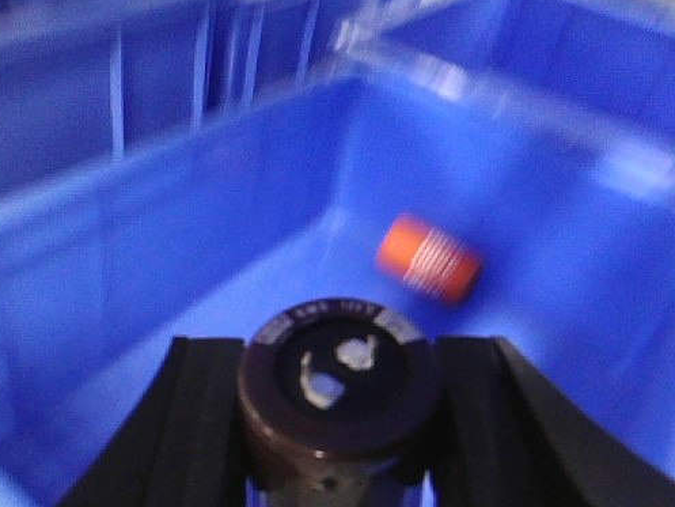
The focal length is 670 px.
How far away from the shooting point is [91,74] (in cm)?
46.5

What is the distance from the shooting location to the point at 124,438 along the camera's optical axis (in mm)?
87

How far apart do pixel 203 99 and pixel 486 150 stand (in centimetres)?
24.1

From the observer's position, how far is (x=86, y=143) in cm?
48.4

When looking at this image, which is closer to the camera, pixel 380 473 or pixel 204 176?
pixel 380 473

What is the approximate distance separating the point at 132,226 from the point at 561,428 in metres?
0.356

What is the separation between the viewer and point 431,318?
1.759 feet

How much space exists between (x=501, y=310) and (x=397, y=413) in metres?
0.477

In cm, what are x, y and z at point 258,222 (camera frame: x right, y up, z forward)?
(-6.2, 2.5, 53.0)

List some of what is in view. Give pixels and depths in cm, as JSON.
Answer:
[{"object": "cylindrical capacitor", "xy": [336, 396], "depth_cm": 9.6}, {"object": "small orange cylinder", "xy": [427, 258], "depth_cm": 53.6}, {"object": "open blue bin", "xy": [107, 267], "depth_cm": 40.2}]

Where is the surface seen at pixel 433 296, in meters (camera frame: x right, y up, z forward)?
(0.077, -0.034, 0.542)

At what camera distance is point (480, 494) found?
81 millimetres

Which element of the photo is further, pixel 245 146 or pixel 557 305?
pixel 557 305

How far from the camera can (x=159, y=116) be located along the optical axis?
534 millimetres

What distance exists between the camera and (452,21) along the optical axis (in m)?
0.750

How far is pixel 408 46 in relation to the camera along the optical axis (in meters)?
0.642

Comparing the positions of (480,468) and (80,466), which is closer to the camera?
(480,468)

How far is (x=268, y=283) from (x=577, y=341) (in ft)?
0.807
